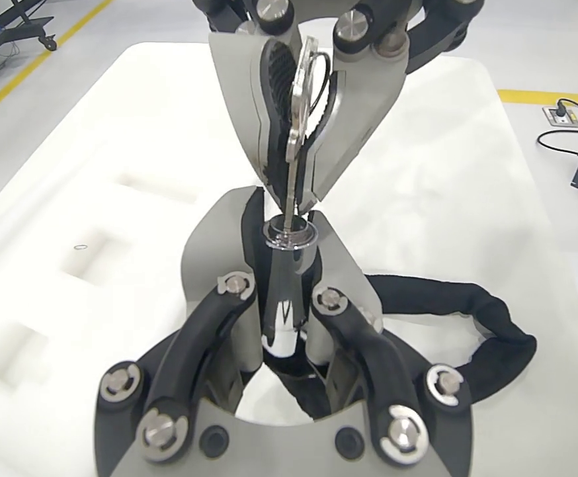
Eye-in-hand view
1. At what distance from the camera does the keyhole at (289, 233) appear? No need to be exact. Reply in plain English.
About 10cm from the camera.
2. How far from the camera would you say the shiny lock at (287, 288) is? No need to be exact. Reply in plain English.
Estimated at 10cm.
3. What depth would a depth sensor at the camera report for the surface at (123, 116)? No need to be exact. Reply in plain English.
About 42cm from the camera.
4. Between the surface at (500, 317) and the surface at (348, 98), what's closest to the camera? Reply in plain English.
That would be the surface at (348, 98).
